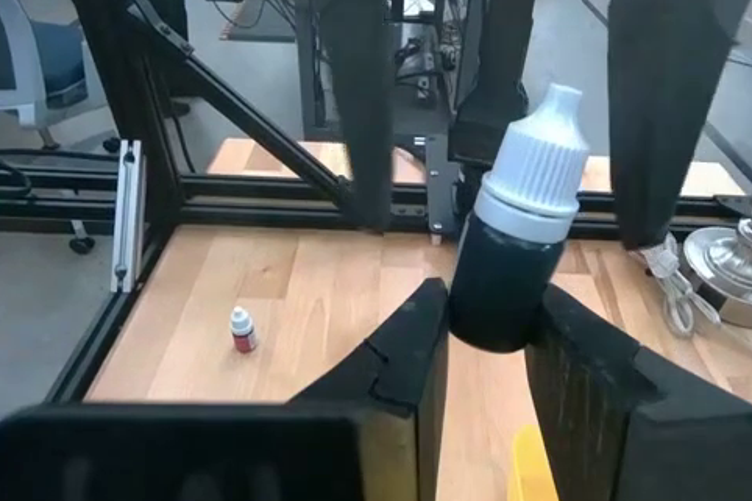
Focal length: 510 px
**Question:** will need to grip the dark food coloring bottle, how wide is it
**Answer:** 1.7 centimetres.

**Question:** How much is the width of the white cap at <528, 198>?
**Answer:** 1.5 centimetres.

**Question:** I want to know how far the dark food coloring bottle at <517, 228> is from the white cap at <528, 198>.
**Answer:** 0.5 centimetres.

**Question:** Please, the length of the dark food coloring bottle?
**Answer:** 5.0 centimetres.

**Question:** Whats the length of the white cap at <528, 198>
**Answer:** 2.8 centimetres.

